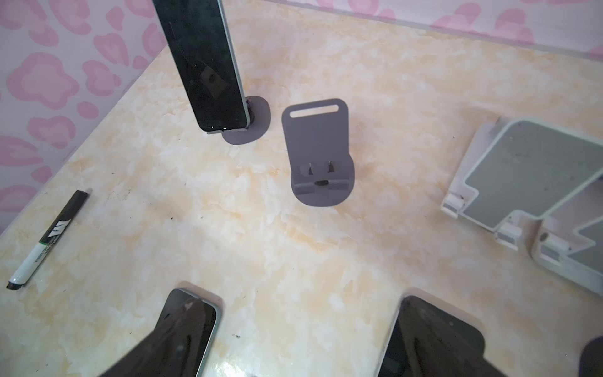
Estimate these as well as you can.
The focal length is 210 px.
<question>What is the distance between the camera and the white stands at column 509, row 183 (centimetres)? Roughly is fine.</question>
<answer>18 centimetres</answer>
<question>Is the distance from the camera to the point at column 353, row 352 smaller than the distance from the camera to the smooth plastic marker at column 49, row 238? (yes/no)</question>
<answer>yes</answer>
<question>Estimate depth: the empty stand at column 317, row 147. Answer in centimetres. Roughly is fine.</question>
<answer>20 centimetres</answer>
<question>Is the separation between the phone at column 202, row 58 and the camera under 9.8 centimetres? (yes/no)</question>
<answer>no</answer>
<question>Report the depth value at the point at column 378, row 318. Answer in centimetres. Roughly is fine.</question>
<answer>21 centimetres</answer>
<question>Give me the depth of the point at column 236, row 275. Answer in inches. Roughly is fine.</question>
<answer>10 inches</answer>
